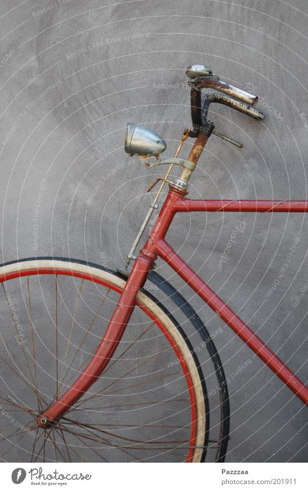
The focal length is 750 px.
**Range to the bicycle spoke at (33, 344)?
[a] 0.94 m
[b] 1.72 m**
[b]

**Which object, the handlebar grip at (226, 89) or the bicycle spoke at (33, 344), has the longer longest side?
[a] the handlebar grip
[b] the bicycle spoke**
[b]

